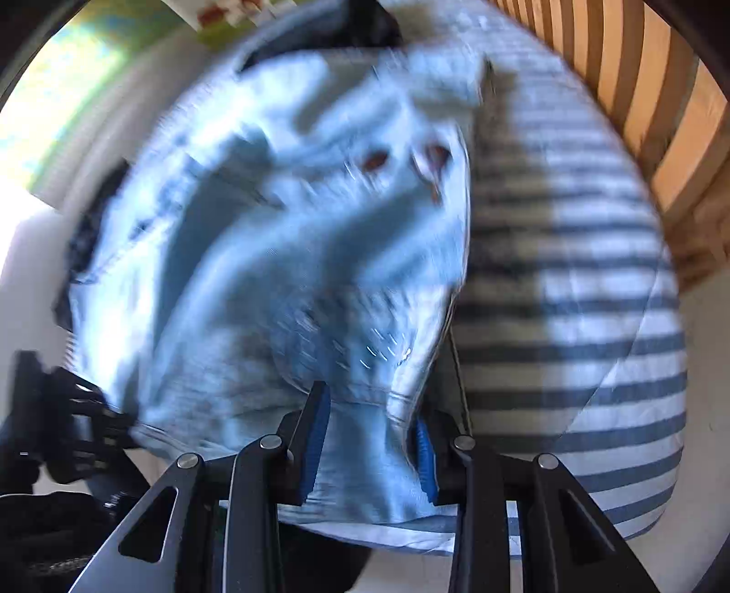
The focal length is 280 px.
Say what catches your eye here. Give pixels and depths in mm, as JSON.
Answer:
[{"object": "jeans", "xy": [273, 255], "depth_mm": 143}]

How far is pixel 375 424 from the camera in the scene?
0.423ft

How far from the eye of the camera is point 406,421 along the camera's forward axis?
0.344 feet

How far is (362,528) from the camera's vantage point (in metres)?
0.119

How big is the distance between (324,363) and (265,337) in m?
0.036

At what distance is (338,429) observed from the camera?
13.0 cm

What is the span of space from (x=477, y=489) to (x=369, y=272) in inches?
4.15

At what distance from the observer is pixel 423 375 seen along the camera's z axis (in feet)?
0.353

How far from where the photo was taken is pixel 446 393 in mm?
131

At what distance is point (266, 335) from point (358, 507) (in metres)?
0.101

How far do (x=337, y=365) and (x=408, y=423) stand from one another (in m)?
0.048

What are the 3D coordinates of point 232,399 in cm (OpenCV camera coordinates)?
(-7.5, 4.5, 14.1)

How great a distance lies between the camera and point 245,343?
5.64 inches

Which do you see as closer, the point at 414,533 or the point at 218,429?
the point at 414,533

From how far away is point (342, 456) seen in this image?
12.5cm

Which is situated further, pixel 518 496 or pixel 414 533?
pixel 414 533

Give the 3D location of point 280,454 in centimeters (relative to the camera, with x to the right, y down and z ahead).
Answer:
(-2.5, 3.9, 7.2)

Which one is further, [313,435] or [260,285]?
[260,285]
